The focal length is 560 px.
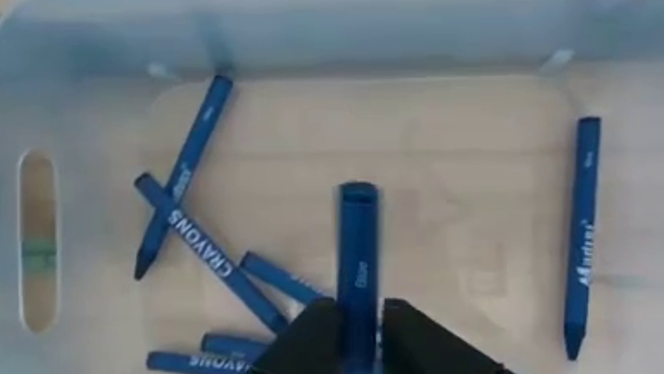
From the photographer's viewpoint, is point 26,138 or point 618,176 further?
point 618,176

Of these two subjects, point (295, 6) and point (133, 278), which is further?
point (133, 278)

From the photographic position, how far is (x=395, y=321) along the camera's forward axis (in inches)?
3.72

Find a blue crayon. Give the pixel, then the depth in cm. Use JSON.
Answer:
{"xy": [357, 283], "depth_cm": 9.8}

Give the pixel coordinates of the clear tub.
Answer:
(366, 14)

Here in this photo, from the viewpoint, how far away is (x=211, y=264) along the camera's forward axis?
215 mm

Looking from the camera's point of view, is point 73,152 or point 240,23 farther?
point 73,152

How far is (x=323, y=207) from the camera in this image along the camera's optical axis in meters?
0.222

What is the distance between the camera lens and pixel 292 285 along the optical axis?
0.708 feet

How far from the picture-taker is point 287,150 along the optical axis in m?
0.225

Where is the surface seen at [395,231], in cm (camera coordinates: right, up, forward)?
(2.5, -1.8, 22.0)

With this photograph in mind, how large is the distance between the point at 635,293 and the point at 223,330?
0.160 metres

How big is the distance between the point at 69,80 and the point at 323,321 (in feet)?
0.429

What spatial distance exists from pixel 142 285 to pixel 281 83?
0.101m

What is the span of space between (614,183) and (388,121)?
87 millimetres

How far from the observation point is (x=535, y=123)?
0.216 meters

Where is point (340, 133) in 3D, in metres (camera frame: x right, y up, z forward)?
(0.003, 0.021, 0.223)

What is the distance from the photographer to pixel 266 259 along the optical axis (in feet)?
0.732

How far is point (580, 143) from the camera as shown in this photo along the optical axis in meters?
0.209
